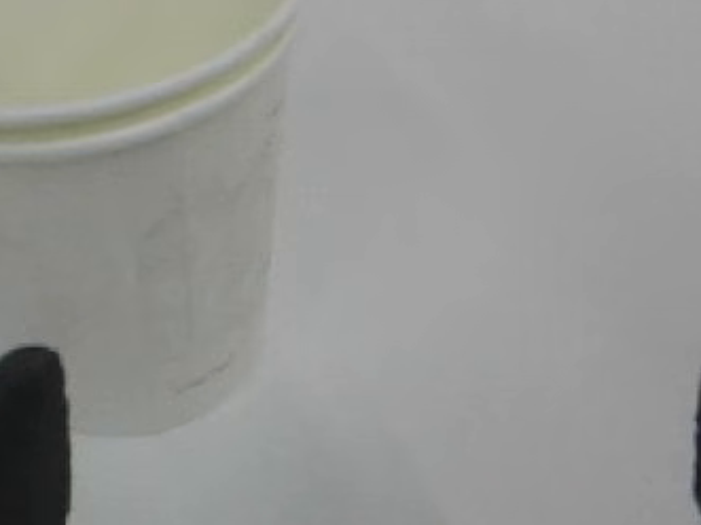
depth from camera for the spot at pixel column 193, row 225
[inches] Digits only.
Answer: 6.4
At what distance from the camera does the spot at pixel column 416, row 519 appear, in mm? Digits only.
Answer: 193
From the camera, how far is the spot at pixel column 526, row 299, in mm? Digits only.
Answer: 230
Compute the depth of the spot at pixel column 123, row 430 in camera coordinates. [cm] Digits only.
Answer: 20.3
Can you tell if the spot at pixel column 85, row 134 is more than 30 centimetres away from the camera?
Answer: No.
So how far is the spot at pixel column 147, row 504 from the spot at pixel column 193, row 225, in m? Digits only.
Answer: 0.060
